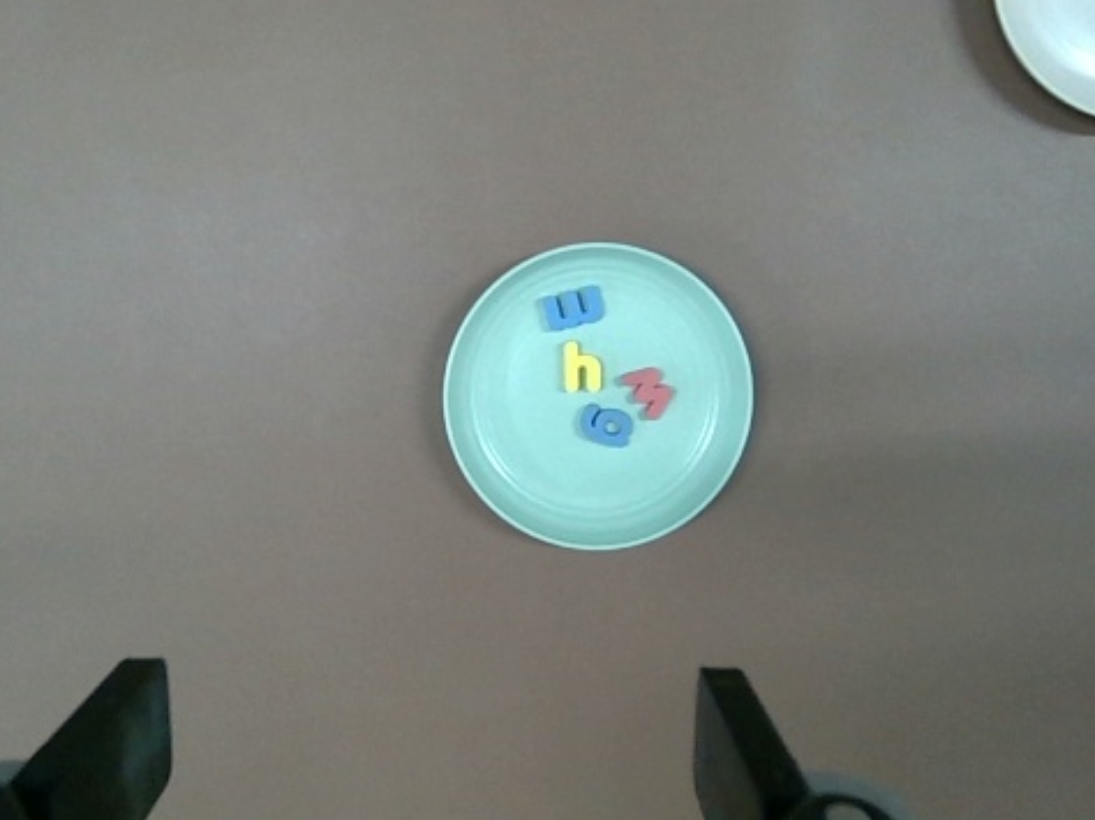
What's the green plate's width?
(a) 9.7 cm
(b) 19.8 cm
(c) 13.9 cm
b
